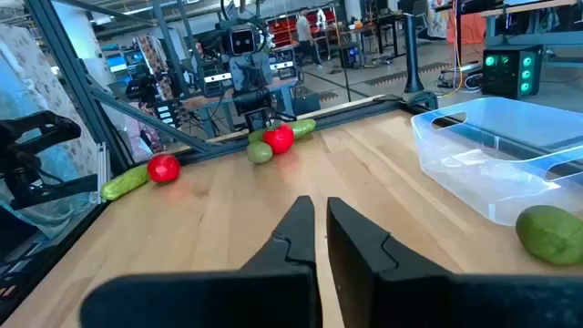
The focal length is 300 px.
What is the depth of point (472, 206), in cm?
34.7
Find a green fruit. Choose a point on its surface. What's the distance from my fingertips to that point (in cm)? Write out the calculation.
Where the fingertips would meet: at (319, 214), depth ≈ 10.9 cm
Green fruit: at (551, 232), depth ≈ 25.1 cm
Forward = object depth − fingertip depth = 25.1 − 10.9 = 14.2 cm
Right of the fingertips ≈ 21.3 cm
Down from the fingertips ≈ 4.0 cm
Straight-line distance = √(forward² + right² + down²) = √(14.2² + 21.3² + 4.0²) = 25.9 cm
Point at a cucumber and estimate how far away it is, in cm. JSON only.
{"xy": [125, 183], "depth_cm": 64.4}
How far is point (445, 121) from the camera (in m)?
0.514
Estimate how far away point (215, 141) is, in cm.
80.3
